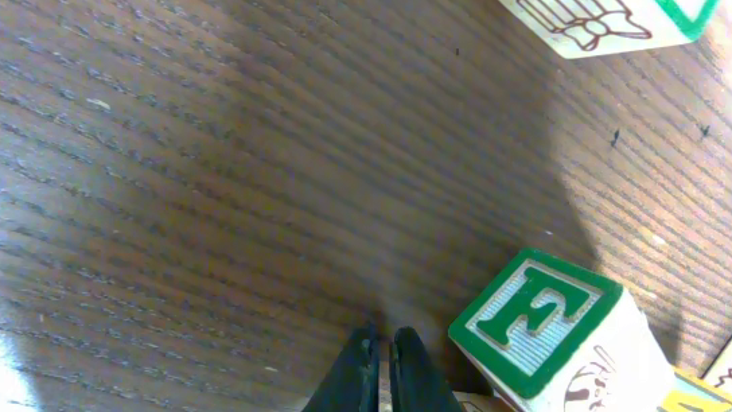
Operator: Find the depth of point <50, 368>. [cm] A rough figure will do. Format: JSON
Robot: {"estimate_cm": 8}
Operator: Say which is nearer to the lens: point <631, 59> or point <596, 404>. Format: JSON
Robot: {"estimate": "point <596, 404>"}
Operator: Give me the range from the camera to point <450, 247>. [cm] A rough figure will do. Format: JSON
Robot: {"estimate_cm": 10}
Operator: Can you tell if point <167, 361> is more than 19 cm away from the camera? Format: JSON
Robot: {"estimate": false}
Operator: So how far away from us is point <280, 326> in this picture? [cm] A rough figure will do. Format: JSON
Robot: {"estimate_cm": 9}
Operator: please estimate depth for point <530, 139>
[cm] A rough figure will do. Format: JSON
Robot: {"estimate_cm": 10}
